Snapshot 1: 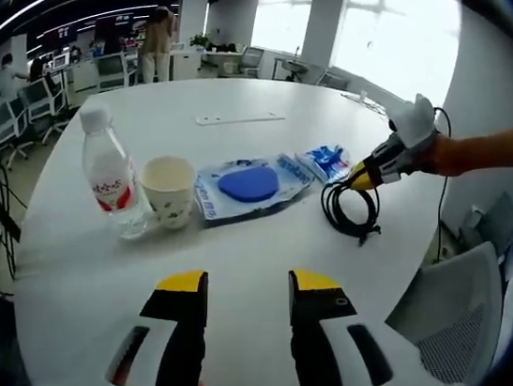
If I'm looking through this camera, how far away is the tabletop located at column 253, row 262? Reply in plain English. The camera sees the tabletop located at column 253, row 262 at a depth of 23.7 cm.
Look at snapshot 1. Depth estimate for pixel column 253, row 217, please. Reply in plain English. Pixel column 253, row 217 lies at roughly 29.0 cm from the camera.
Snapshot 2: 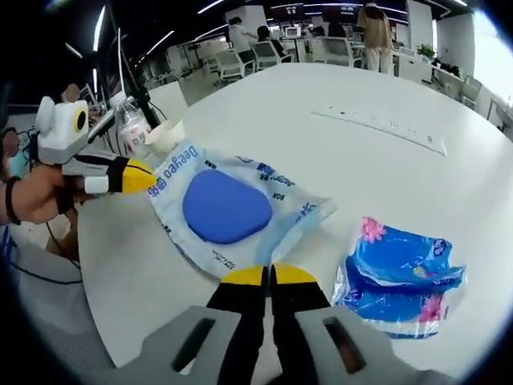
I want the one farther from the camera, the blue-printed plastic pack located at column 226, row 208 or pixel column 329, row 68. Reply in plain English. Of the two, the blue-printed plastic pack located at column 226, row 208 and pixel column 329, row 68, the farther is pixel column 329, row 68.
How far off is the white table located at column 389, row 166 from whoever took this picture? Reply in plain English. The camera is separated from the white table located at column 389, row 166 by 19.4 cm.
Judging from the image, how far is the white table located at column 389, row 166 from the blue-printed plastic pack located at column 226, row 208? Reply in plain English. Between the white table located at column 389, row 166 and the blue-printed plastic pack located at column 226, row 208, the distance is 22.1 cm.
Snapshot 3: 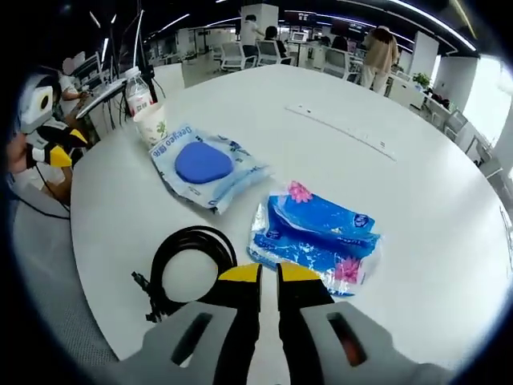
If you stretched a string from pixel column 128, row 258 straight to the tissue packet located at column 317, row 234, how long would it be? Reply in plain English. The vector from pixel column 128, row 258 to the tissue packet located at column 317, row 234 has a length of 23.3 cm.
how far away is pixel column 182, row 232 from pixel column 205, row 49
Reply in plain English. The straight-line distance between pixel column 205, row 49 and pixel column 182, row 232 is 579.5 cm.
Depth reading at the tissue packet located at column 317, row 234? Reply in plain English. Looking through the camera, the tissue packet located at column 317, row 234 is about 16.2 cm away.
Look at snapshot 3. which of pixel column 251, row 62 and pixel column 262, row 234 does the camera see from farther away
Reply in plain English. Seen from the camera, of pixel column 251, row 62 and pixel column 262, row 234 the further one is pixel column 251, row 62.
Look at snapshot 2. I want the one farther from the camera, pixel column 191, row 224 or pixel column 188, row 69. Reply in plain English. For pixel column 191, row 224 versus pixel column 188, row 69, the deeper object is pixel column 188, row 69.
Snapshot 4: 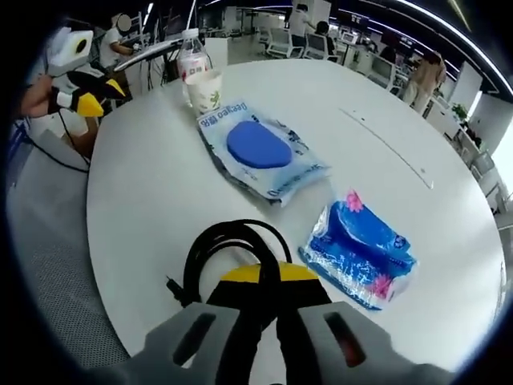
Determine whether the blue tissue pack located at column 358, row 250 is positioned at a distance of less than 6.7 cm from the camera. no
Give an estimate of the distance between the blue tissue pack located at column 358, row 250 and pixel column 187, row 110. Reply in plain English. The vector from the blue tissue pack located at column 358, row 250 to pixel column 187, row 110 has a length of 38.4 cm.
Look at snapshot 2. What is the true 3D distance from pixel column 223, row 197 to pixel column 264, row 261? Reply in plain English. The 3D distance between pixel column 223, row 197 and pixel column 264, row 261 comes to 8.4 cm.
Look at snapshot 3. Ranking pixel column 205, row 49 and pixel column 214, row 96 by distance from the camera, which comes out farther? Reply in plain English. Between pixel column 205, row 49 and pixel column 214, row 96, the more distant from the lens is pixel column 205, row 49.
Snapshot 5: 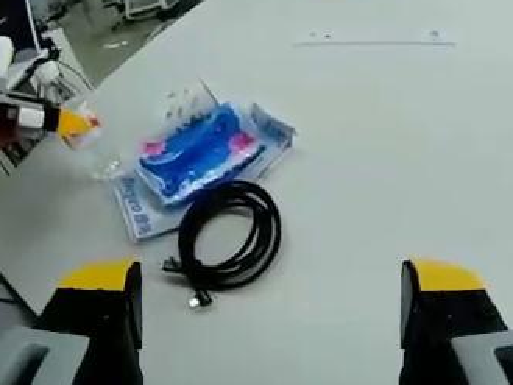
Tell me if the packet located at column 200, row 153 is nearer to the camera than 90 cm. yes
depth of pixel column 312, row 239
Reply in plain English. Measured from the camera, pixel column 312, row 239 is 28.7 cm away.
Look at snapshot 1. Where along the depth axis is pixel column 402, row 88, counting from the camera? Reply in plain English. Along the camera's viewing axis, pixel column 402, row 88 is 162.7 cm out.
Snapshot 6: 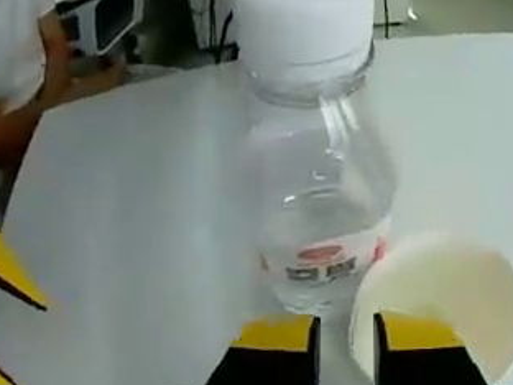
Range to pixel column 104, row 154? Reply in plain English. Relative to the camera, pixel column 104, row 154 sits at a depth of 29.8 cm.
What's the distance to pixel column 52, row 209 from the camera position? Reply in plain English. The distance from the camera to pixel column 52, row 209 is 27.0 cm.
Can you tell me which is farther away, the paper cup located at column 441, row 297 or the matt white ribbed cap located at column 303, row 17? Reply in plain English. Comparing the paper cup located at column 441, row 297 with the matt white ribbed cap located at column 303, row 17, the object at greater depth is the paper cup.
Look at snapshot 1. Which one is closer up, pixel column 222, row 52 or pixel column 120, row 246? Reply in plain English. Between pixel column 222, row 52 and pixel column 120, row 246, the one closer to the camera is pixel column 120, row 246.
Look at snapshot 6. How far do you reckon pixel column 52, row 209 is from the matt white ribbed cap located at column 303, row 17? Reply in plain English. The vector from pixel column 52, row 209 to the matt white ribbed cap located at column 303, row 17 has a length of 29.0 cm.
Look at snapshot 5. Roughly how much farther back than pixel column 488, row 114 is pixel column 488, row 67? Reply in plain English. Subtracting the depth of pixel column 488, row 114 from that of pixel column 488, row 67 gives 4.9 cm.
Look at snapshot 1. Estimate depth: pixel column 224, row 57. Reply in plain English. The depth of pixel column 224, row 57 is 287.8 cm.
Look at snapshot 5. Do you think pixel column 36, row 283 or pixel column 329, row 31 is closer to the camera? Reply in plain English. From the camera's viewpoint, the closer of pixel column 36, row 283 and pixel column 329, row 31 is pixel column 36, row 283.
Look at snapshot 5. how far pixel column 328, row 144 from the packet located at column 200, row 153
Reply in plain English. Between pixel column 328, row 144 and the packet located at column 200, row 153, the distance is 14.3 cm.
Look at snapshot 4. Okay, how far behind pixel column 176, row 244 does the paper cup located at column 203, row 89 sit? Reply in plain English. The difference in camera distance, the paper cup located at column 203, row 89 minus pixel column 176, row 244, is 7.1 cm.
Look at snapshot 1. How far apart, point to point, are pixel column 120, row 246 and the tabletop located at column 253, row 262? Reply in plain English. A straight line from pixel column 120, row 246 to the tabletop located at column 253, row 262 would be 17.6 cm long.
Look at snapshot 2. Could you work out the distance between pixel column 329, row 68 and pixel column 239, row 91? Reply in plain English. Pixel column 239, row 91 lies at a distance from pixel column 329, row 68 of about 44.6 cm.
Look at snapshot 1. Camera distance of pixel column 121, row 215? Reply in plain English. The distance between the lens and pixel column 121, row 215 is 18.8 cm.
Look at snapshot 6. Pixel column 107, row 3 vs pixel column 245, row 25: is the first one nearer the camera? no
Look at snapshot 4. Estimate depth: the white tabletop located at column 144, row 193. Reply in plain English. Along the camera's viewing axis, the white tabletop located at column 144, row 193 is 18.9 cm out.
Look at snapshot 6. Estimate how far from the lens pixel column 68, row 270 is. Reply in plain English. Pixel column 68, row 270 is at a depth of 23.2 cm.
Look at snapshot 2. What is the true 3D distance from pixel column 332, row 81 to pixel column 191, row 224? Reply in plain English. Taking depth into account, pixel column 332, row 81 and pixel column 191, row 224 are 58.1 cm apart.
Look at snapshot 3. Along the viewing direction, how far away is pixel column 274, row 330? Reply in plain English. The depth at pixel column 274, row 330 is 11.8 cm.
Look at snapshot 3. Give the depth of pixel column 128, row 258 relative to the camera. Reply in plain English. The depth of pixel column 128, row 258 is 15.1 cm.
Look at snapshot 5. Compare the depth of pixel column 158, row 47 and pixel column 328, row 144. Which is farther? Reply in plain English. Measured from the camera, the farther of pixel column 158, row 47 and pixel column 328, row 144 is pixel column 158, row 47.
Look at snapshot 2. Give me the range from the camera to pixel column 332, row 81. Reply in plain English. The photo places pixel column 332, row 81 at a depth of 45.6 cm.
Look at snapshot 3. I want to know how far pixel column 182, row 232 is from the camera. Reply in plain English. Pixel column 182, row 232 is at a depth of 17.7 cm.
